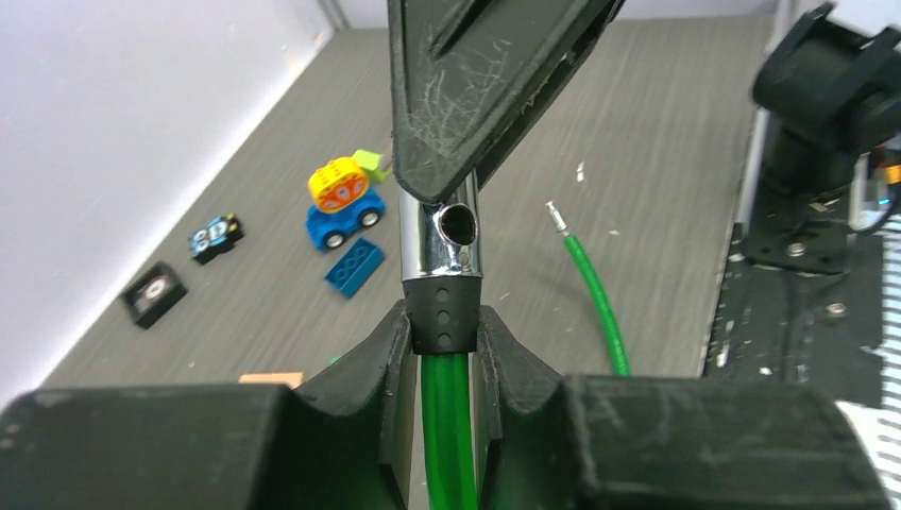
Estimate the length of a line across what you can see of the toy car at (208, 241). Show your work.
True span ≈ 7.3 cm
Edges: (191, 251), (240, 223)
Span in the image = √((240 − 191)² + (251 − 223)²) = 56 px
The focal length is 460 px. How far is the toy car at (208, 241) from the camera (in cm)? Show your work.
Distance = focal length × true span ÷ span in the image = 460 × 7.3 ÷ 56 = 60.0 cm
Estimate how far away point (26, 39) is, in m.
0.525
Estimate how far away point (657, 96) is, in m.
0.529
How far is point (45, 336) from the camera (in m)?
0.588
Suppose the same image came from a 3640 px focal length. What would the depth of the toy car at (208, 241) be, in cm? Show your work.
Distance = focal length × true span ÷ span in the image = 3640 × 7.3 ÷ 56 = 474.5 cm
